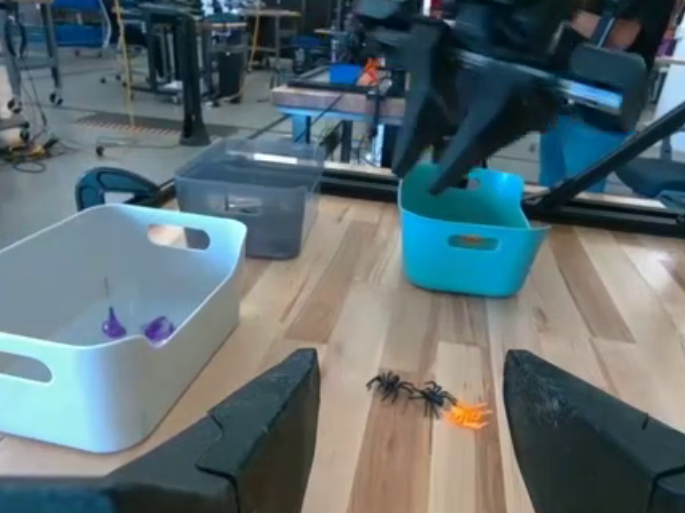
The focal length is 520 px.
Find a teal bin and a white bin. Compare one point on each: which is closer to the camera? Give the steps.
Teal bin: pixel (470, 239), depth: about 49.0 cm
White bin: pixel (56, 385), depth: about 27.5 cm
Comparison: 27.5 < 49.0
Closer to the camera: white bin
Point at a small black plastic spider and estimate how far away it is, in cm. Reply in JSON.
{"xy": [389, 383], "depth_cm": 38.2}
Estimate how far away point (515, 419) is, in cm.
9.7
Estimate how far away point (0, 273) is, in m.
0.342
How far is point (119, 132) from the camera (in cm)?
439.1
